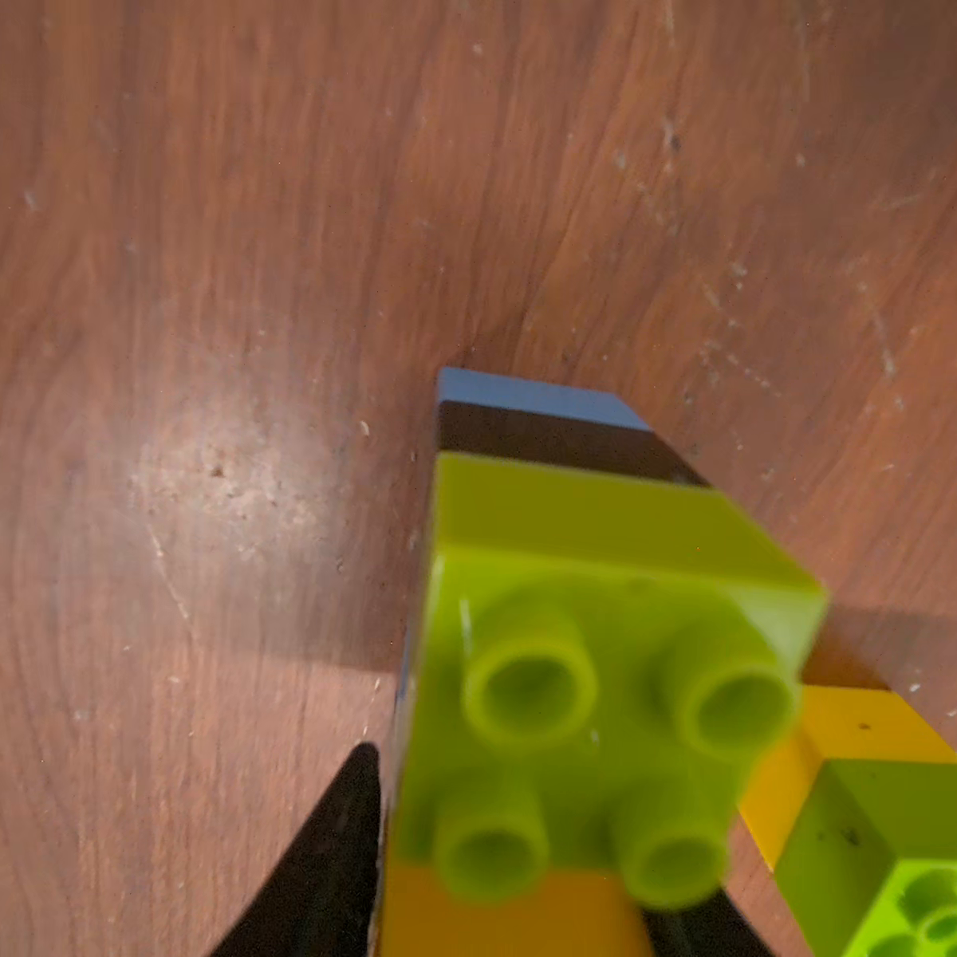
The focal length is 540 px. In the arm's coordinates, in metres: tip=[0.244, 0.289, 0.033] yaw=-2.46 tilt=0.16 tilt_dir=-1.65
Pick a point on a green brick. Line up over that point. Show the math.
Green brick: at (912, 868)
Spot straight below the gripper: (499, 692)
Offset right in the image ≈ 0.064 m
Offset up in the image ≈ -0.005 m
Image right, in the arm's axes = (cos(yaw), sin(yaw)) = (cos(-2.46), sin(-2.46)) = (-0.777, -0.630)
Image up, in the arm's axes = (-sin(yaw), cos(yaw)) = (0.630, -0.777)
Move = offset right × image right + offset up × image up = 0.064 × (-0.777, -0.630) + (-0.005) × (0.630, -0.777) = (-0.053, -0.036) m
Goal = tip + move = (0.244, 0.289) + (-0.053, -0.036) = (0.191, 0.253) m
Length of the move = √((-0.053)² + (-0.036)²) = 0.064 m
Lined up to begin with (within 0.02 m)? 0.064 ≥ 0.02, so no
